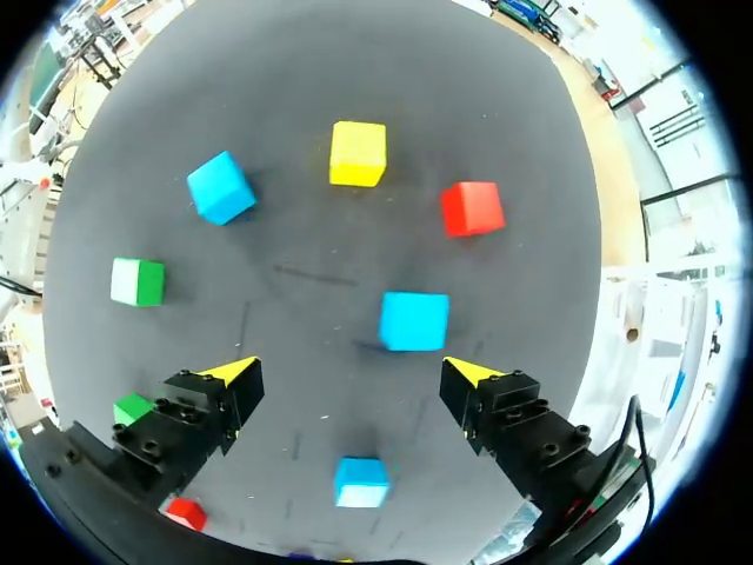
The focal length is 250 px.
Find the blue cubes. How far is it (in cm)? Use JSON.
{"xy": [412, 321], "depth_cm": 12.6}
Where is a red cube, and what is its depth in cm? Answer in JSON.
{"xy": [471, 208], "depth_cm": 13.6}
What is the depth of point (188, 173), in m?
0.144
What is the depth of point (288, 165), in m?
0.154
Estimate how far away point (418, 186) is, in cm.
16.3
